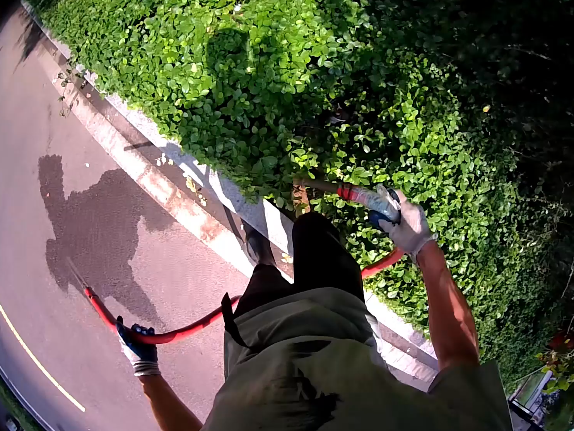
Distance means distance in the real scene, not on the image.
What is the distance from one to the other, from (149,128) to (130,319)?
116.9cm

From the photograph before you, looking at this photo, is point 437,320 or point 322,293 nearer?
point 437,320

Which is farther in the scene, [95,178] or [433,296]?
[95,178]

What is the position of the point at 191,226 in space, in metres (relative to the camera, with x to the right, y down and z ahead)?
(-0.523, 0.054, 1.226)

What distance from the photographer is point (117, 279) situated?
1.17 metres

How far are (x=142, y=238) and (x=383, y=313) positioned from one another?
146.2 centimetres

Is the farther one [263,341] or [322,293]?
[322,293]

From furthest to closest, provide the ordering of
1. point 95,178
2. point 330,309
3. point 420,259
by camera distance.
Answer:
point 95,178, point 330,309, point 420,259

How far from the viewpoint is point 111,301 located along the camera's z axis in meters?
1.17

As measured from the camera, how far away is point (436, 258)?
0.35m

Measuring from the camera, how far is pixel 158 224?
1.20 metres

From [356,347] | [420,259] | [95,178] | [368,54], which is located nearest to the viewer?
[356,347]

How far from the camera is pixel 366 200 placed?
0.42 m

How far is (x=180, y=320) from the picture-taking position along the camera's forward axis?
124.2 centimetres

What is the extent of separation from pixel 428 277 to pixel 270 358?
0.976 feet

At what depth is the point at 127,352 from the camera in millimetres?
392

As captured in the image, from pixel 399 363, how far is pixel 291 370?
1.64 metres

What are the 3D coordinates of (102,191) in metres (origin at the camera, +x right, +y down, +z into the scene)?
(-1.141, -0.161, 1.132)

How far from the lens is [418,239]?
1.222 feet

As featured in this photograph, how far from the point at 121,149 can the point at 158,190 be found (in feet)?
1.25

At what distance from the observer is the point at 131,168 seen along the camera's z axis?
1.16 m

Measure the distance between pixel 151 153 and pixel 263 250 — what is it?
2.776ft

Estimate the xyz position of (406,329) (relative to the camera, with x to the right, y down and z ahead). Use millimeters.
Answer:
(765, 737, 1276)
